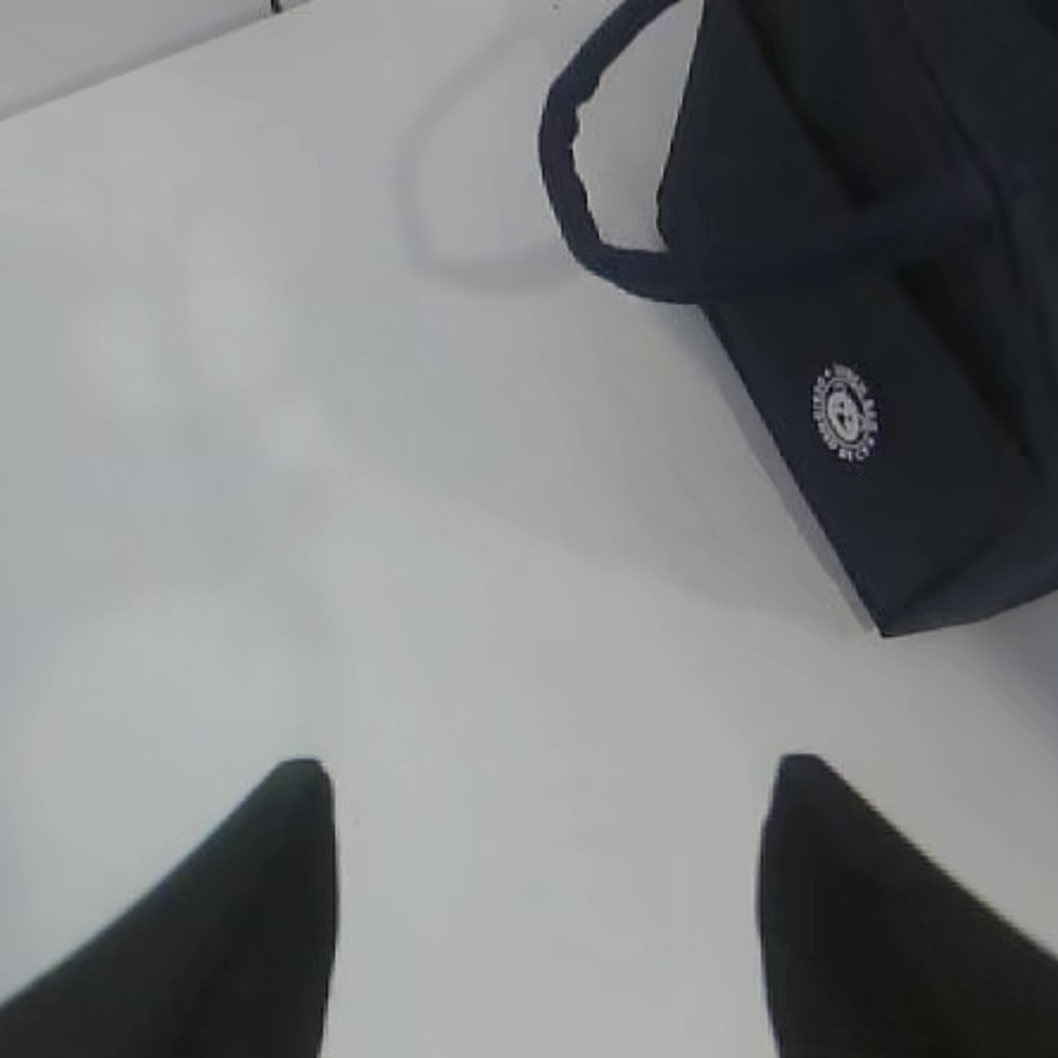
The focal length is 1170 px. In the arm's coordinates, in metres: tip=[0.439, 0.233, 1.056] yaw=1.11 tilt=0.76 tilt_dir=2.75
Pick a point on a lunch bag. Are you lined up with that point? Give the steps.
Lunch bag: pixel (999, 312)
Where the gripper would land if it went straight down: (582, 969)
Error right in the image ≈ 0.114 m
Error up in the image ≈ 0.159 m
Image right, in the arm's axes = (cos(yaw), sin(yaw)) = (cos(1.11), sin(1.11)) = (0.445, 0.896)
Image up, in the arm's axes = (-sin(yaw), cos(yaw)) = (-0.896, 0.445)
Move = error right × image right + error up × image up = 0.114 × (0.445, 0.896) + 0.159 × (-0.896, 0.445) = (-0.092, 0.173) m
Goal = tip + move = (0.439, 0.233) + (-0.092, 0.173) = (0.347, 0.406) m
Distance to move = √((-0.092)² + 0.173²) = 0.196 m
Lined up (within 0.02 m)? 0.196 ≥ 0.02, so no
